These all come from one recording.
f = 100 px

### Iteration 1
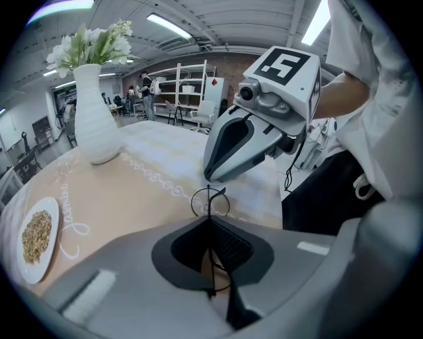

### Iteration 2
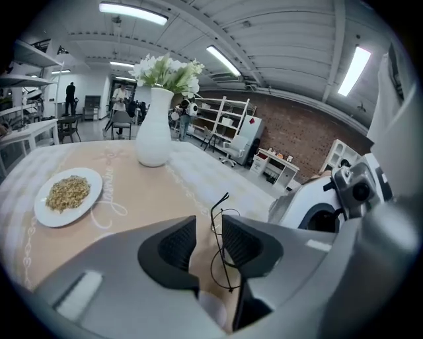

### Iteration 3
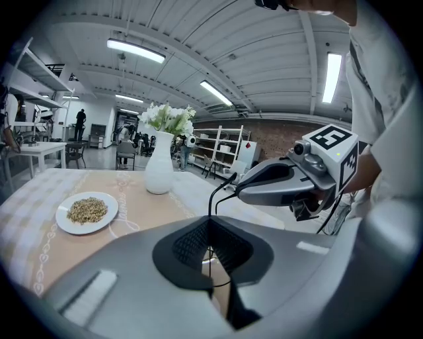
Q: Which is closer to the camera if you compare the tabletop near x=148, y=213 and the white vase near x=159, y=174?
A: That's the tabletop.
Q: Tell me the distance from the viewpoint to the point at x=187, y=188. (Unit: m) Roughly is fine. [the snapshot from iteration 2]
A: Looks like 0.2 metres.
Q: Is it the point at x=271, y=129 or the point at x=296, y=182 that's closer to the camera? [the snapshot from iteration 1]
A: Looks like the point at x=271, y=129.
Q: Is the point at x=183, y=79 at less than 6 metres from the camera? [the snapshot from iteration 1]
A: yes
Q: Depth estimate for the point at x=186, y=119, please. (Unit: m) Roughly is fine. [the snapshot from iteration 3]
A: Approximately 0.3 metres.
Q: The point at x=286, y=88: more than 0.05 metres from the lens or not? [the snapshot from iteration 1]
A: yes
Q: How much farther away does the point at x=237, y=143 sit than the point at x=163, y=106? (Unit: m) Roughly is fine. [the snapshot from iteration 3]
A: Just about 3.0 metres.
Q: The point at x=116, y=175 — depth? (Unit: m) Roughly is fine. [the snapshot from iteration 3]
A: The depth is 0.3 metres.
